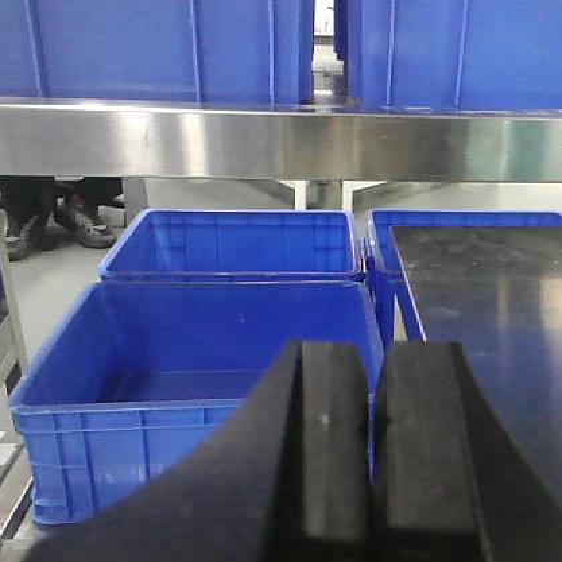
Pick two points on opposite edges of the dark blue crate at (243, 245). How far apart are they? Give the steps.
Actual span ≈ 42.5 cm
Edge pixels: (115, 245), (359, 245)
Apparent span = 359 - 115 = 244 px
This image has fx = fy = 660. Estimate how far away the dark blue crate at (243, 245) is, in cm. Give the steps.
Depth = focal length × actual span / apparent span = 660 × 42.5 / 244 = 115.0 cm
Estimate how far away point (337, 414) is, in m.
0.100
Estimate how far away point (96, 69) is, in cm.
58.6
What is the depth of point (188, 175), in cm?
57.2
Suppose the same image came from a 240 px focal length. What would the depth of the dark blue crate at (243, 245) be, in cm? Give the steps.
Depth = focal length × actual span / apparent span = 240 × 42.5 / 244 = 41.8 cm
